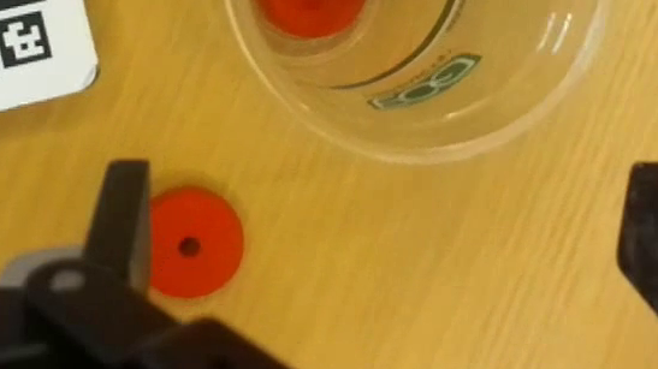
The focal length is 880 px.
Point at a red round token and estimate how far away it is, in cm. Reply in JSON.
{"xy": [196, 225], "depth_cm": 29.2}
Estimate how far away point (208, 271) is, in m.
0.293
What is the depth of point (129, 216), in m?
0.132
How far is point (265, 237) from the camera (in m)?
0.305
